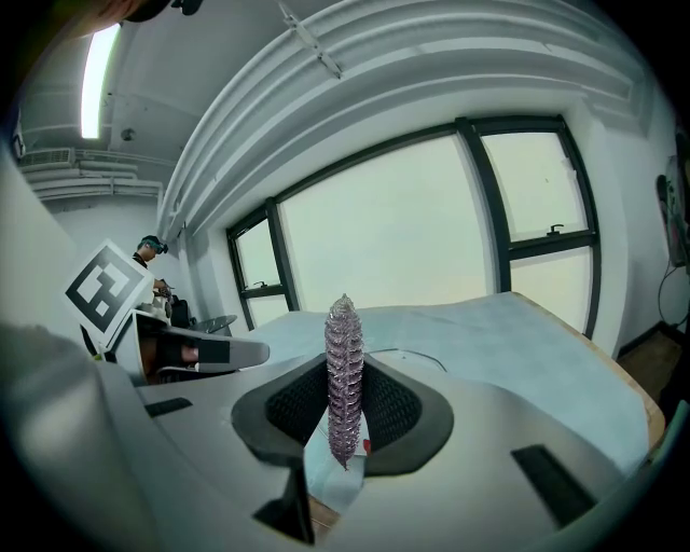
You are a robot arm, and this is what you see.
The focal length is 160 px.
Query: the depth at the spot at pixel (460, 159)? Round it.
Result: 32 in
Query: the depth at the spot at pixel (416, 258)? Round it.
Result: 41 in
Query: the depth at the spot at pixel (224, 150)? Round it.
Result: 33 in
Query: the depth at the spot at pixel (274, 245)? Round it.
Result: 59 in
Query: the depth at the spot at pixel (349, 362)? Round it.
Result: 3 in
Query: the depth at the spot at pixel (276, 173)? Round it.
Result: 42 in
